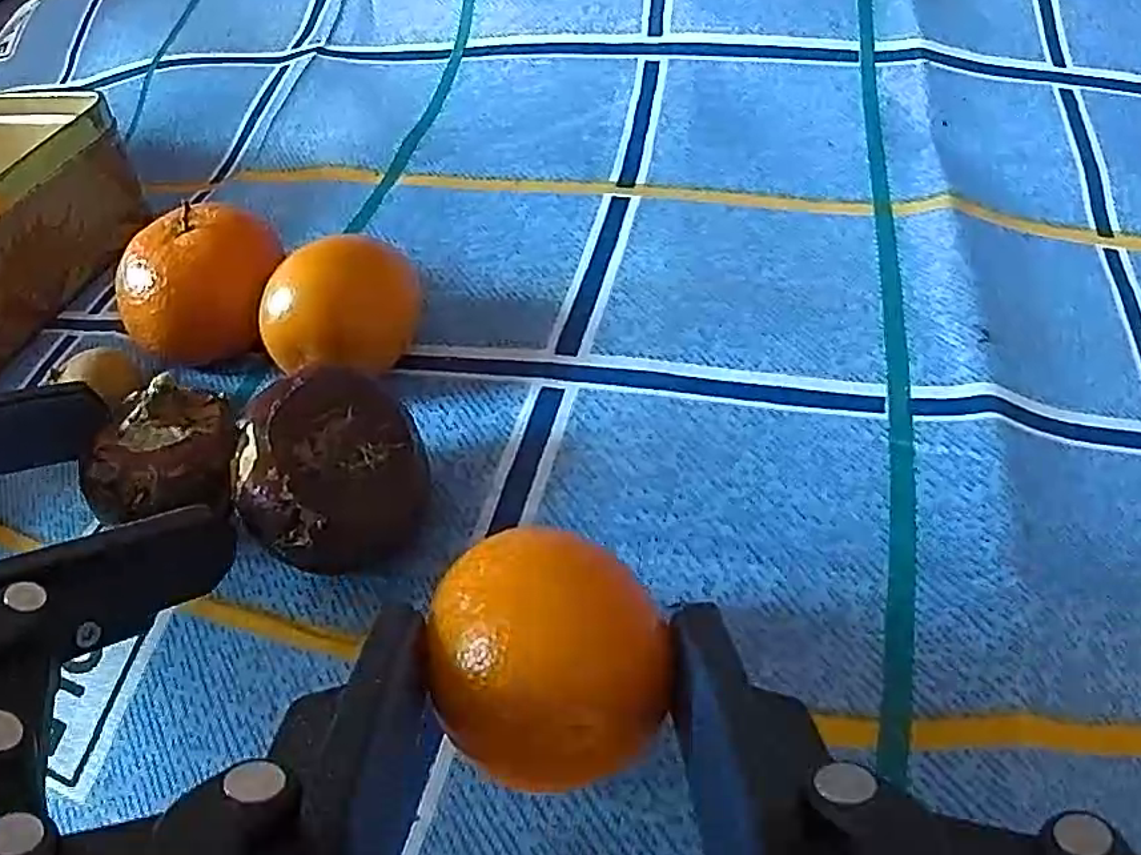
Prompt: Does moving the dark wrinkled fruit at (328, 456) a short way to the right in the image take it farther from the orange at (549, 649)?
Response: no

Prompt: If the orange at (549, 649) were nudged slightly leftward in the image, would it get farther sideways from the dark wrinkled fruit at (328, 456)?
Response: no

